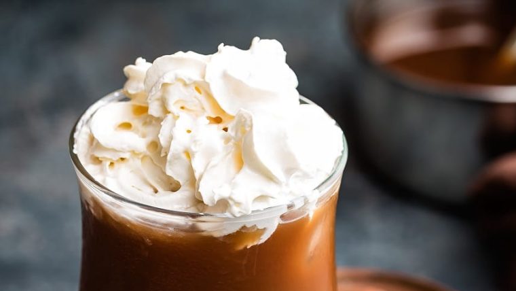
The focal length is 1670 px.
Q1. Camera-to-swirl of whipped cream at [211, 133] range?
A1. Approximately 43.9 cm.

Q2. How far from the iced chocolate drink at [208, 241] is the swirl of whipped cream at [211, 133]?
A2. Approximately 2.9 cm.

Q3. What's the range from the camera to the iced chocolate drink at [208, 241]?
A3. Approximately 44.6 cm.

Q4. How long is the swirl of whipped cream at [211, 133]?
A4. Approximately 7.0 cm.

